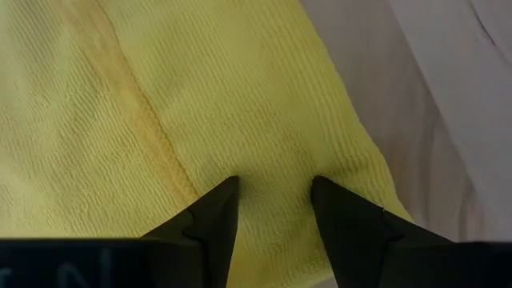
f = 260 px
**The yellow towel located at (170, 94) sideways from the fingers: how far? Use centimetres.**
Close to 4.9 cm left.

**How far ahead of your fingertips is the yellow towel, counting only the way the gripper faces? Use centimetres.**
I'd say 1.9 cm.

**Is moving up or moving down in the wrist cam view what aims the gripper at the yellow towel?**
Up, as the camera sees it.

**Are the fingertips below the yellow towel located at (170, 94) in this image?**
Yes.

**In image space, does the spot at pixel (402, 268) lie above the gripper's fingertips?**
No.

